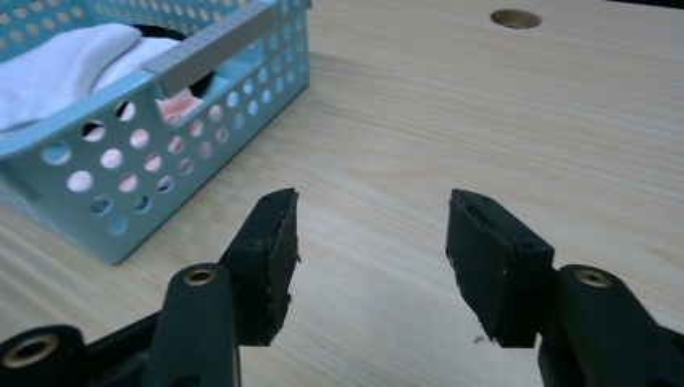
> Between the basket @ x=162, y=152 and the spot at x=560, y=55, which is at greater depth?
the spot at x=560, y=55
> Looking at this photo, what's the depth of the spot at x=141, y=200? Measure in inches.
approx. 7.1in
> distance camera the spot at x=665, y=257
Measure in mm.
approx. 169mm
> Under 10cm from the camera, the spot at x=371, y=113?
no
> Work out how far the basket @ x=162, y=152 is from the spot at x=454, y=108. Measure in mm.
approx. 194mm
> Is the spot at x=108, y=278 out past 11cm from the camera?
yes
